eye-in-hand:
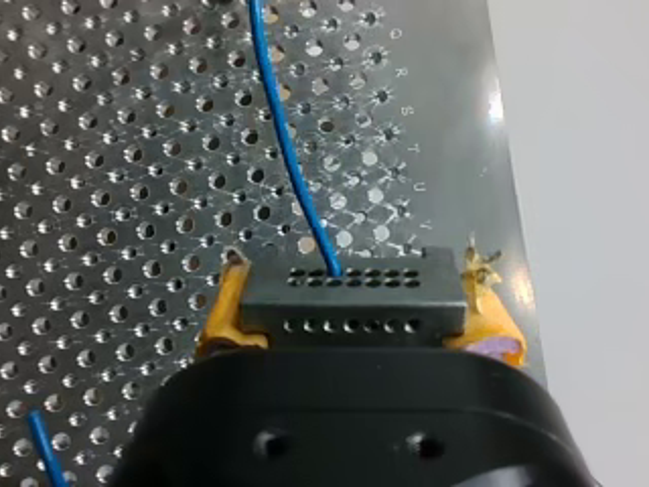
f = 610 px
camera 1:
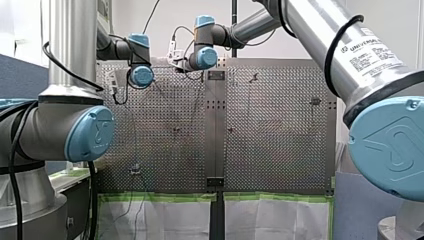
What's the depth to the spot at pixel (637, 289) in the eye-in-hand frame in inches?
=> Maybe 13 in.
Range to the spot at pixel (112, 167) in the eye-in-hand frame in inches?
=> The depth is 13 in.
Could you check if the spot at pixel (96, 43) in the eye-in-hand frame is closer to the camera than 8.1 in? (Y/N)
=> N
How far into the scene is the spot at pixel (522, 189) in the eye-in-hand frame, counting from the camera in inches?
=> Looks like 13 in.
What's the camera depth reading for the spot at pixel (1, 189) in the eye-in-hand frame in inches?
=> Maybe 13 in.
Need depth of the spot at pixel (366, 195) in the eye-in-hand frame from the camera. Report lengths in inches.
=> It's about 13 in away.
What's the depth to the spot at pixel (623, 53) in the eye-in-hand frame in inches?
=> It's roughly 13 in from the lens.
